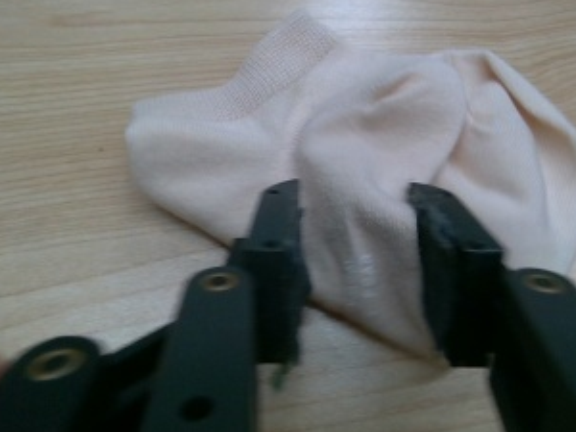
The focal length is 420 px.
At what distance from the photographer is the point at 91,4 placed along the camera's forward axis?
0.16m

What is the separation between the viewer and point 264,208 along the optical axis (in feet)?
0.29

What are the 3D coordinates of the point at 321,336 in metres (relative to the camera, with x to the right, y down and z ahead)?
(0.009, 0.030, 0.104)

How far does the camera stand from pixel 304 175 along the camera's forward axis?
0.10 m

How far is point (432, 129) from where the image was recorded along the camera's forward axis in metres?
0.10

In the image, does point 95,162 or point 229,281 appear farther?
point 95,162

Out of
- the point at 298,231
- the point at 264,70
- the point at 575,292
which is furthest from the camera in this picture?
the point at 264,70

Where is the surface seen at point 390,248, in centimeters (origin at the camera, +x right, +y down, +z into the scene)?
(2.1, 0.7, 8.4)

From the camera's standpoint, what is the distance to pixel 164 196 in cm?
11.4

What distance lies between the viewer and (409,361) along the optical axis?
0.328 feet

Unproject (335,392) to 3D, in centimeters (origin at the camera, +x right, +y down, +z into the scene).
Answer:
(1.1, 4.2, 9.8)

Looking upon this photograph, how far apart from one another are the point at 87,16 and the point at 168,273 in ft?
0.36

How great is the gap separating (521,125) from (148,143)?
10.2 centimetres

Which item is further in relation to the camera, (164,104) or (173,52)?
(173,52)

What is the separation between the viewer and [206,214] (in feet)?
0.34

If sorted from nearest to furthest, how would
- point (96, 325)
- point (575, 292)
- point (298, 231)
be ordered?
point (575, 292) → point (298, 231) → point (96, 325)

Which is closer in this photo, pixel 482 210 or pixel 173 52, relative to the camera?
pixel 482 210

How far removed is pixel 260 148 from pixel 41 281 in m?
0.07

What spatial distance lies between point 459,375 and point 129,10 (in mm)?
165

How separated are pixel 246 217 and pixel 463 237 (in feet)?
0.16

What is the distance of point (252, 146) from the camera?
0.333 feet

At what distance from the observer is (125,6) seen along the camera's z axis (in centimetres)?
16.0
